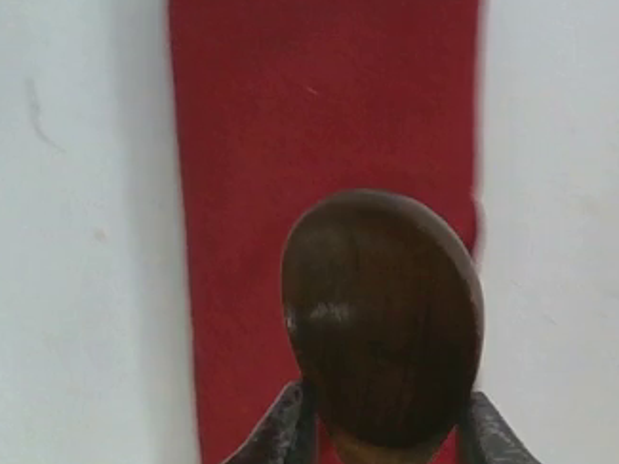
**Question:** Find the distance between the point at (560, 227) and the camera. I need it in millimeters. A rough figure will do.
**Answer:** 271 mm

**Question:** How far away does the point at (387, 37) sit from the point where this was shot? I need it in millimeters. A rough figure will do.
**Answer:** 231 mm

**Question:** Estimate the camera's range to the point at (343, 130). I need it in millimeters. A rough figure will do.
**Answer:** 234 mm

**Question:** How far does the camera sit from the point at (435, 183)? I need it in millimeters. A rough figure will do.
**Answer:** 241 mm

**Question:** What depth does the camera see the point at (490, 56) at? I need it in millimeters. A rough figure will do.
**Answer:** 265 mm

